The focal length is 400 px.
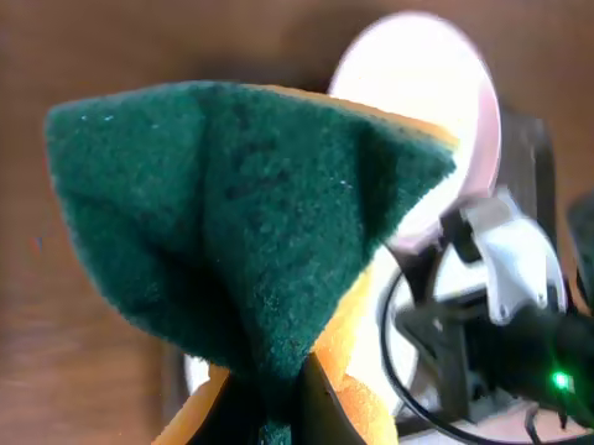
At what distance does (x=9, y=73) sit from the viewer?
0.794 ft

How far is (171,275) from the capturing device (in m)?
0.079

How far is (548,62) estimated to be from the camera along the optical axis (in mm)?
487

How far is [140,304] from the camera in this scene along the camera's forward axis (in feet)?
0.248

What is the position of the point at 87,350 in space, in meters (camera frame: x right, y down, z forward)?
(-0.135, 0.083, 0.252)

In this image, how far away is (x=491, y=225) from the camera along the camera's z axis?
258mm

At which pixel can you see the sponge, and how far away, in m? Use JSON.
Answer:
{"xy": [244, 235], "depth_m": 0.075}

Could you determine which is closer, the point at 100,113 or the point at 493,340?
the point at 100,113

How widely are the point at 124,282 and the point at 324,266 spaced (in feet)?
0.125

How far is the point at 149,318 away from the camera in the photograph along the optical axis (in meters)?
0.076

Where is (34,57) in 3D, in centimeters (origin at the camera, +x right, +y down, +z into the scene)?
(-16.9, -10.6, 24.9)

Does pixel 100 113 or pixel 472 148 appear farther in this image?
pixel 472 148

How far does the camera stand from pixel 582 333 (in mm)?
209

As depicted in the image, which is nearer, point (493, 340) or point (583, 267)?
point (583, 267)

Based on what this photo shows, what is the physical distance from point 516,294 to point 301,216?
0.227 meters

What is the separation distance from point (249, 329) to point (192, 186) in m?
0.030

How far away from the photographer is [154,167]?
0.075 m

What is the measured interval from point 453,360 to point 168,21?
29.9 cm
